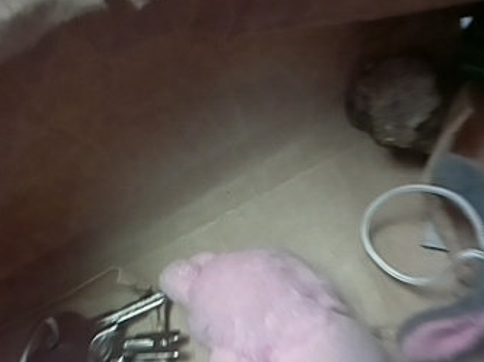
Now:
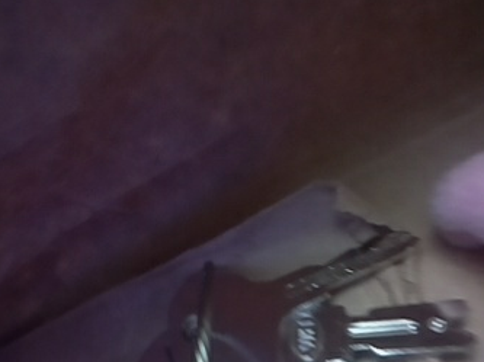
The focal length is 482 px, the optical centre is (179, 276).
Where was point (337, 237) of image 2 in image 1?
[130, 293]
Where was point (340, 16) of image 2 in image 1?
[135, 170]
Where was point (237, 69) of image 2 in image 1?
[79, 200]
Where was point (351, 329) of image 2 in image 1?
[124, 344]
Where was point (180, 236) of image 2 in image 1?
[55, 288]
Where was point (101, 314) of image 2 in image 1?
[11, 332]
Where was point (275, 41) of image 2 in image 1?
[99, 185]
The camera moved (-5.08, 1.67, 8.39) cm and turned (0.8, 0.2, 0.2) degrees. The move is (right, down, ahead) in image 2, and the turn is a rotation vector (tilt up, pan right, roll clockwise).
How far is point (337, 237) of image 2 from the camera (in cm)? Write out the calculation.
Same point in image 1: (130, 293)
Lens distortion: small
Without the rotation = (130, 293) rotated by (-0.8, -0.2, -0.2) degrees = (128, 300)
Parallax in x = 128 - 337 = -209 px
Pixels from centre = 128 - 179 = -51 px
Depth = (focal length · move right - pixels from centre · move ahead) / parallax = (482 · (-5.08) - (-51) · 8.39) / (-209) = (-2448.56 - (-427.89)) / (-209) = -2020.67 / (-209) = 9.7 cm
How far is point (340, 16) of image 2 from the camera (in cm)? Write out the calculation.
Same point in image 1: (135, 170)
Lens distortion: too large to triangulate
Depth by eye ≈ 9.7 cm
